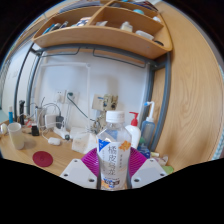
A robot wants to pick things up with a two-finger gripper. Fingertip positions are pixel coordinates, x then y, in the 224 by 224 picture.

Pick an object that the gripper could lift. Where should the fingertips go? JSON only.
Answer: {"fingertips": [[47, 140], [63, 144]]}

